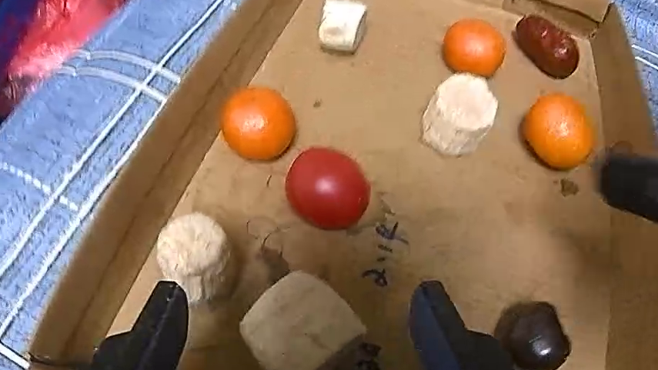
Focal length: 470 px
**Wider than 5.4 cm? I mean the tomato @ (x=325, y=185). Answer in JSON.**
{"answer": false}

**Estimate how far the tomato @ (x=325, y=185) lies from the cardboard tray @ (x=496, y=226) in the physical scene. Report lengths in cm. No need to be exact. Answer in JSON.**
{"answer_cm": 8}

